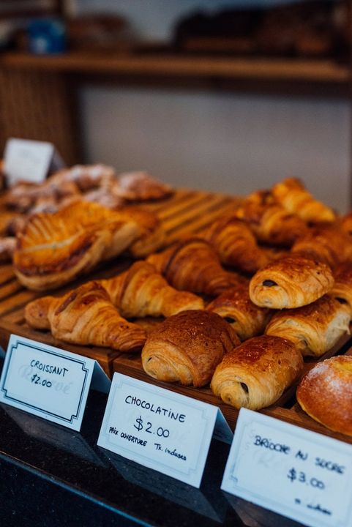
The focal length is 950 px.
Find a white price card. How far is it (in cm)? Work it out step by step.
Position in the image: (157, 429)
Edge pixels: (107, 401), (207, 455)
Size in pixels = sqrt((207 - 107)^2 + (455 - 401)^2) = 114 px
Actual size: about 9.5 cm
Depth = focal length * actual size / size in pixels = 950 * 9.5 / 114 = 79.2 cm
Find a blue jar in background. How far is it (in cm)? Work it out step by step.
Position in the image: (46, 36)
Edge pixels: (28, 35), (65, 38)
Size in pixels = sqrt((65 - 28)^2 + (38 - 35)^2) = 37 px
Actual size: about 8.0 cm
Depth = focal length * actual size / size in pixels = 950 * 8.0 / 37 = 205.4 cm
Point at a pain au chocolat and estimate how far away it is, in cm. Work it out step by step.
Position in the image: (188, 348)
Edge pixels: (143, 367), (231, 328)
Size in pixels = sqrt((231 - 143)^2 + (367 - 328)^2) = 96 px
Actual size: about 8.4 cm
Depth = focal length * actual size / size in pixels = 950 * 8.4 / 96 = 83.1 cm
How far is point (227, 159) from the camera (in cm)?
205.6
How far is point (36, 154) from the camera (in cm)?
144.3
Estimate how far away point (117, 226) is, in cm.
105.7
